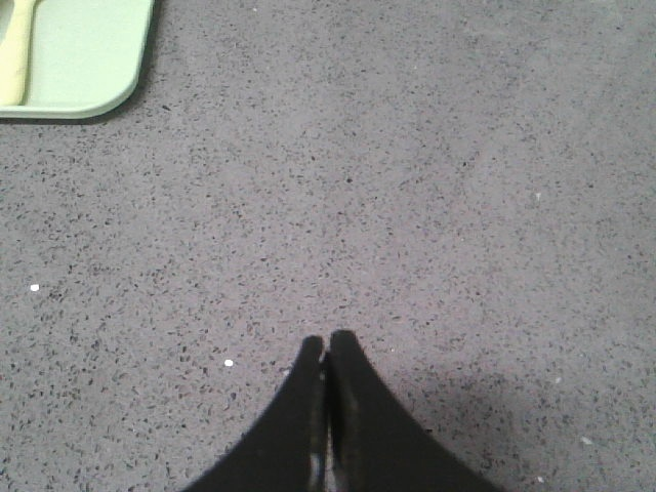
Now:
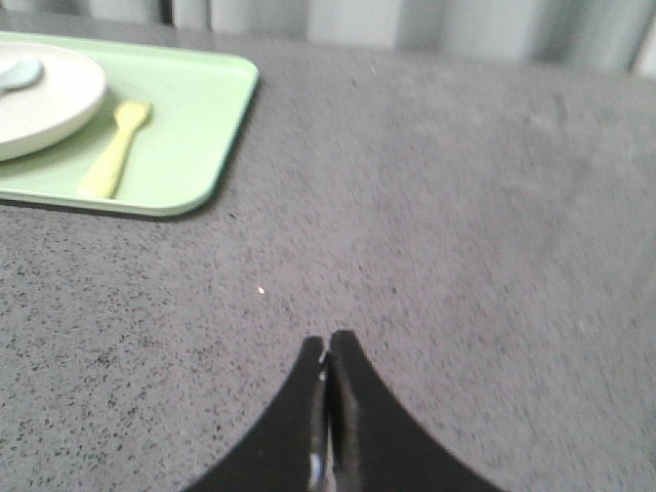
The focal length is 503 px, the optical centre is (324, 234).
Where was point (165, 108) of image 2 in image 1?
out of view
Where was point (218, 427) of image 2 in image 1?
[184, 349]
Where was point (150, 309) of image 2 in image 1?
[93, 232]
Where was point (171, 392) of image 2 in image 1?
[131, 319]
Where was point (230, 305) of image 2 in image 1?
[178, 218]
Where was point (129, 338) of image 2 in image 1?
[77, 268]
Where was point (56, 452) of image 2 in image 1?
[28, 394]
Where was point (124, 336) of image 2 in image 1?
[72, 266]
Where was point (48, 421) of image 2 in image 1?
[14, 366]
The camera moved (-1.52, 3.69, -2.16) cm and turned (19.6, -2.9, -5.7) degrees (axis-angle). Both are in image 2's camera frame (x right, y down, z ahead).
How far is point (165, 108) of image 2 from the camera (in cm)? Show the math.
In image 1: out of view, so can't triangulate
Depth by eye ≈ 46.5 cm
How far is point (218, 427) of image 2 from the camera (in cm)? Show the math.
In image 1: (184, 349)
Lens distortion: small
With the camera's turn undone = (184, 349) rotated by (-19.6, 2.9, 5.7) degrees = (171, 534)
Disparity in y = 534 − 427 = 107 px
Pixels from centre = 534 − 234 = 300 px
Depth = (focal length × move down − pixels from centre × move ahead) / disparity = (503 × 3.69 − 300 × (-2.16)) / 107 = (1856.07 − (-648)) / 107 = 2504.07 / 107 = 23.4 cm
